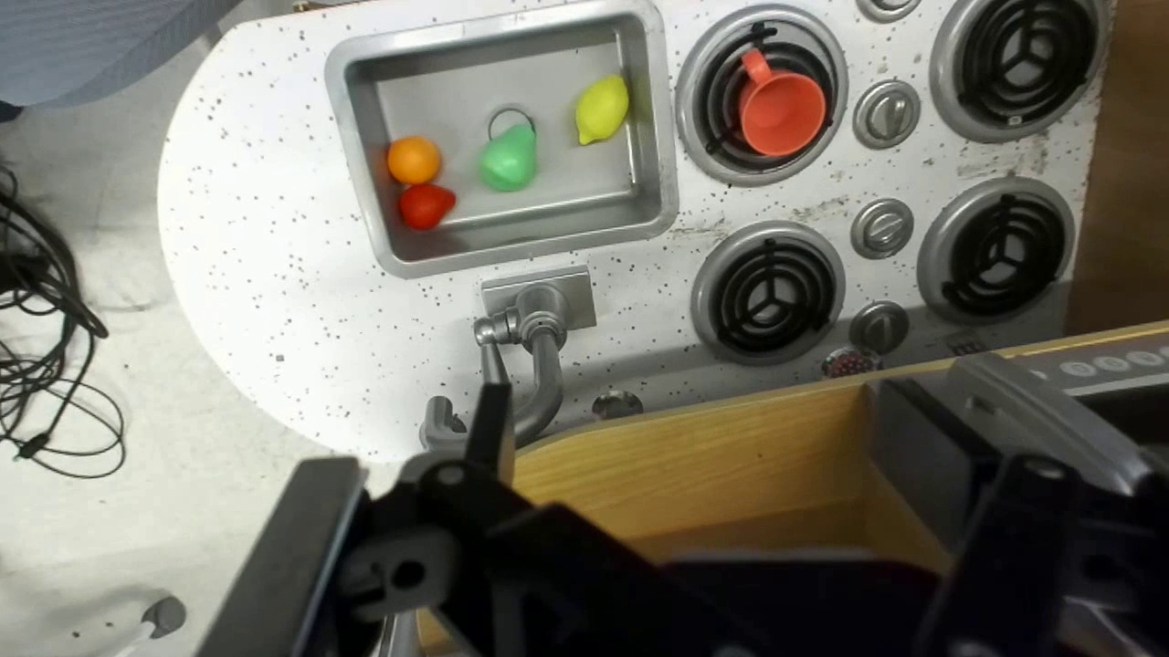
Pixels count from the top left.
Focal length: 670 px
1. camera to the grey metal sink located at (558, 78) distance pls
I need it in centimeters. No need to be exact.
55 cm.
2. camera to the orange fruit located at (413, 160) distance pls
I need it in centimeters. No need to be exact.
54 cm.
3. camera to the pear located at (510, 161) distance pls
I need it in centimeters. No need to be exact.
54 cm.
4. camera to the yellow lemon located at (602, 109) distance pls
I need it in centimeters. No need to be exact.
53 cm.
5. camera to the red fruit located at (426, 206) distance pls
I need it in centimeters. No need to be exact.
55 cm.
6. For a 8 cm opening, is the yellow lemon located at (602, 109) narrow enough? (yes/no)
Yes.
